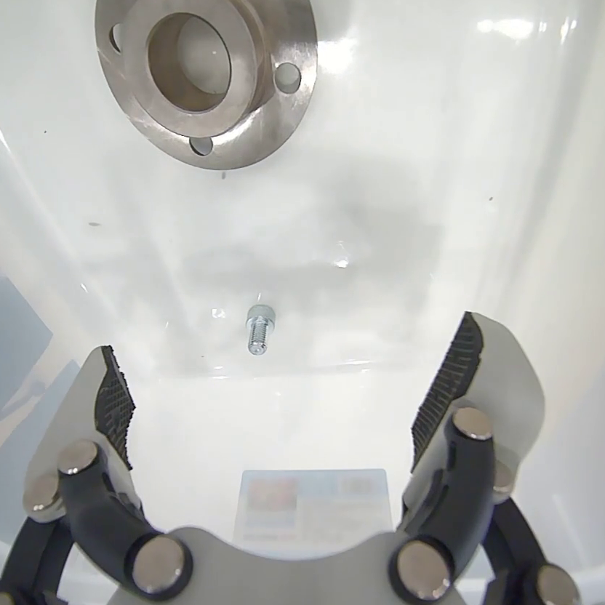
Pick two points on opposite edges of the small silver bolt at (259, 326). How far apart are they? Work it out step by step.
Real size ≈ 2.3 cm
Opposite edges: (255, 355), (263, 304)
Size in pixels = √((263 - 255)² + (355 - 304)²) = 52 px
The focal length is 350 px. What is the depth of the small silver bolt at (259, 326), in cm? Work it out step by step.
Distance from the camera = focal length · real size / size in pixels = 350 · 2.3 / 52 = 15.5 cm
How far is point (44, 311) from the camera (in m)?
0.160
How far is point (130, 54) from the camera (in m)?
0.073
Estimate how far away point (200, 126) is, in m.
0.083
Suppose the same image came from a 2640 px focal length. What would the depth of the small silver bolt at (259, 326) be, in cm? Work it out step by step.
Distance from the camera = focal length · real size / size in pixels = 2640 · 2.3 / 52 = 116.8 cm
